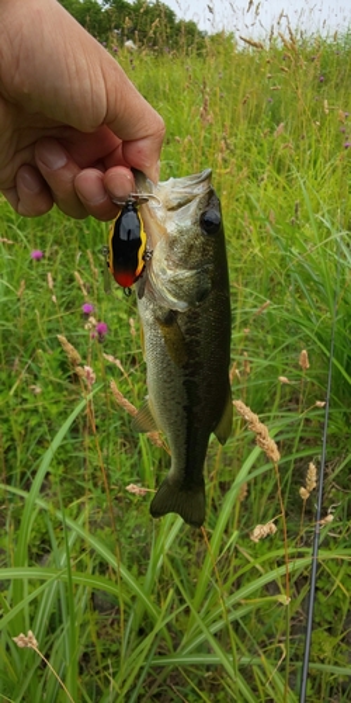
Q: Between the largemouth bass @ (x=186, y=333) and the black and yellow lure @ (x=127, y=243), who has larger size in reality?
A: largemouth bass
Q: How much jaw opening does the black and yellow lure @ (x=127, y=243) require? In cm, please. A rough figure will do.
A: 2
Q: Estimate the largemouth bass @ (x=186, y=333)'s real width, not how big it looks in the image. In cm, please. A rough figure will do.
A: 5
